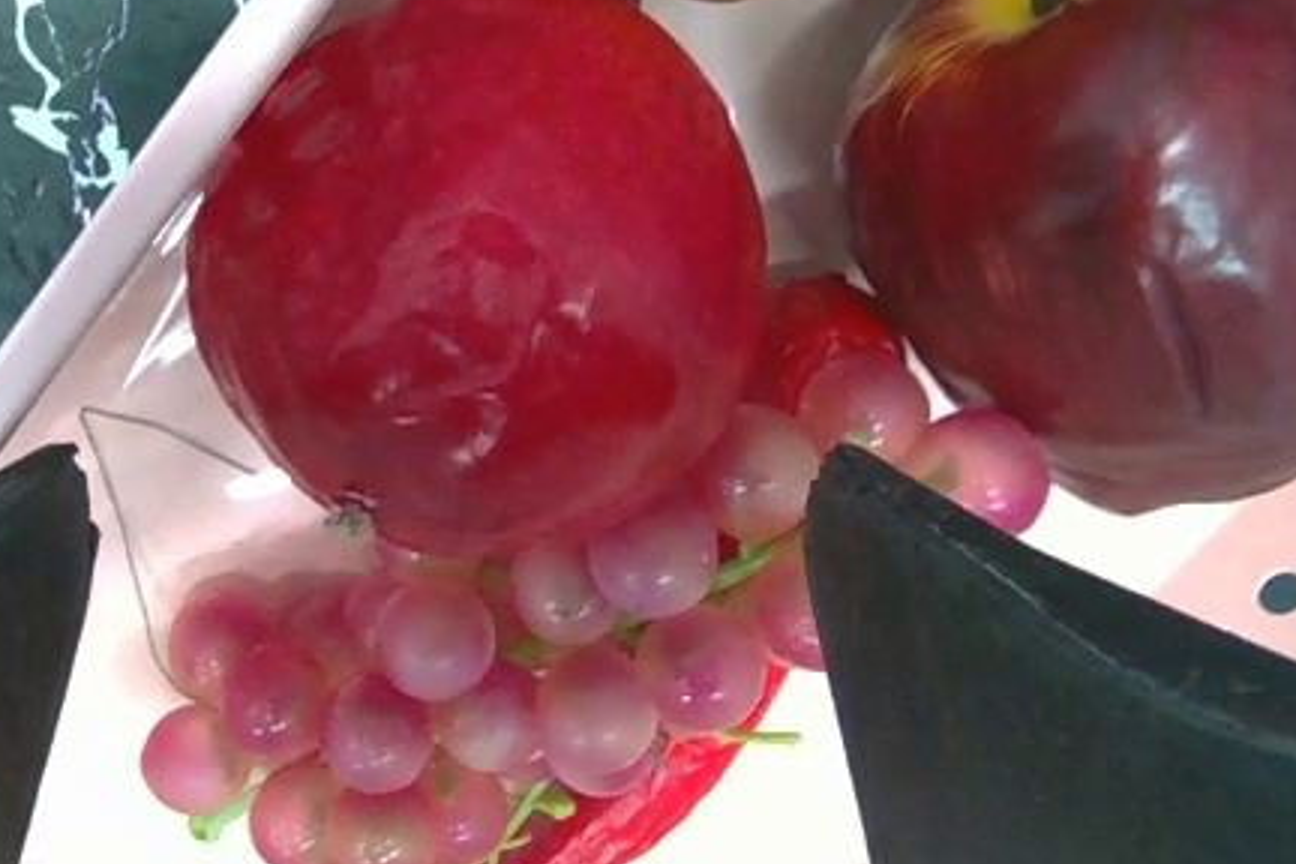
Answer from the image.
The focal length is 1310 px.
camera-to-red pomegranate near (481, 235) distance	145 mm.
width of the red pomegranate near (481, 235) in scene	71 mm.
